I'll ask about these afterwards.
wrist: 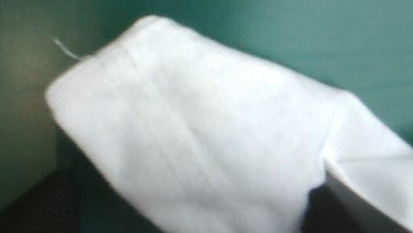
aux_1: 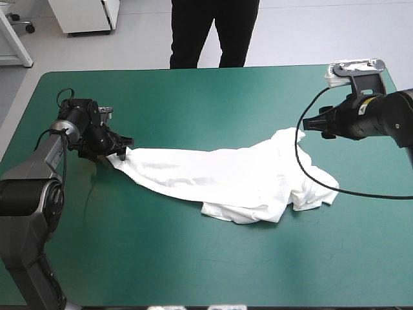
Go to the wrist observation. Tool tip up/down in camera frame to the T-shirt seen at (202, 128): up
